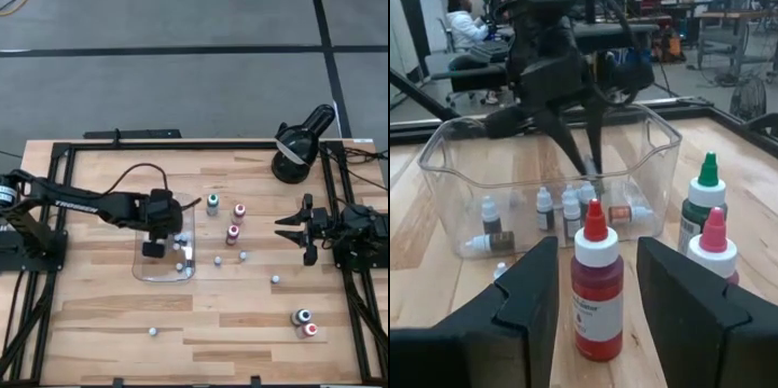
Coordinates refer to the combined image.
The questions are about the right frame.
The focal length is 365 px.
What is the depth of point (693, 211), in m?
0.288
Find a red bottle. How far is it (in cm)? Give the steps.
Position in the image: (596, 281)
Edges: (571, 280), (623, 280)
Size in the image = 623 − 571 = 52 px
Real size ≈ 3.3 cm
Depth = focal length × real size ÷ size in the image = 365 × 3.3 ÷ 52 = 23.2 cm
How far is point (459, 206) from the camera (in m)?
0.334
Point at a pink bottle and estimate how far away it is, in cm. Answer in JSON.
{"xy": [713, 245], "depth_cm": 20.7}
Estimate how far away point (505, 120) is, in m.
0.383
